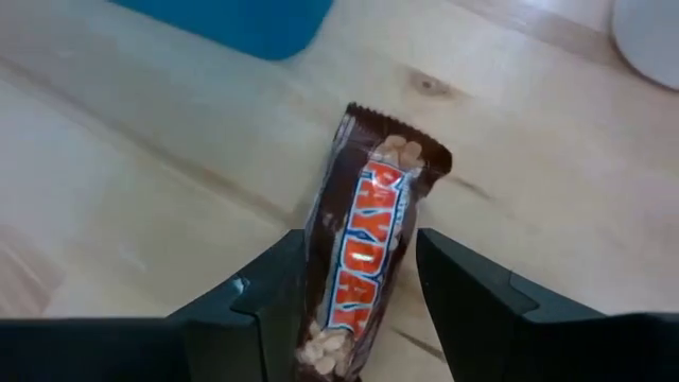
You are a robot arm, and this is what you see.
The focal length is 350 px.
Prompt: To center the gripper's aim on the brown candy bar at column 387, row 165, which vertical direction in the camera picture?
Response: Up

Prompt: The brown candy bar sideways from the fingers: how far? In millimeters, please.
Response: Right: 4 mm

